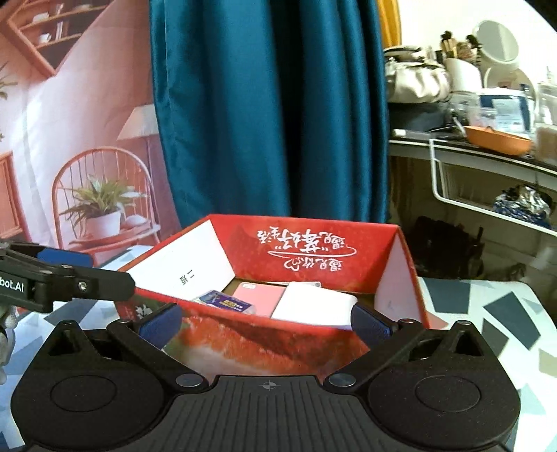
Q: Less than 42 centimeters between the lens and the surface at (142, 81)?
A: no
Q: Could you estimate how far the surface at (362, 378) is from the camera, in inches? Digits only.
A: 2.1
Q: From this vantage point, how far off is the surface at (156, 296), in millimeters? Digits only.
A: 210
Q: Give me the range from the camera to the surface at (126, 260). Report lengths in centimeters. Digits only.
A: 58.5
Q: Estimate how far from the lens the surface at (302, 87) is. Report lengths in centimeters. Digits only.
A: 38.8
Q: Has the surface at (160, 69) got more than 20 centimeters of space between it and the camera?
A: yes
